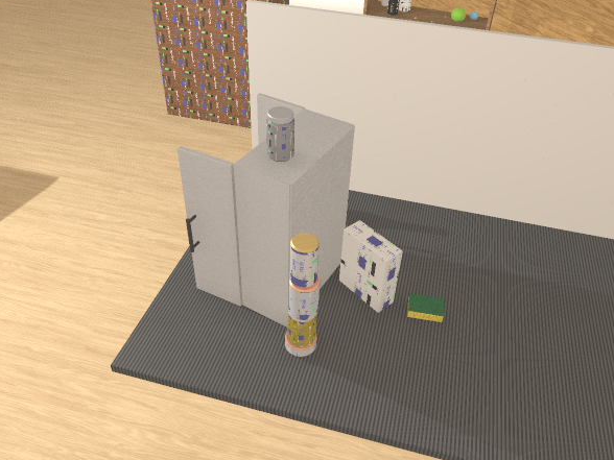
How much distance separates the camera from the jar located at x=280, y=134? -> ~123 centimeters
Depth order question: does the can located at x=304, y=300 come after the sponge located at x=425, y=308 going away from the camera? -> no
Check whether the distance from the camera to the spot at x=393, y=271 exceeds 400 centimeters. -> no
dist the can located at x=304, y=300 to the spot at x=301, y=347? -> ~19 centimeters
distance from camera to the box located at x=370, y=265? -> ~152 centimeters
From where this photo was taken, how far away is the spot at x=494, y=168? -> ~200 centimeters
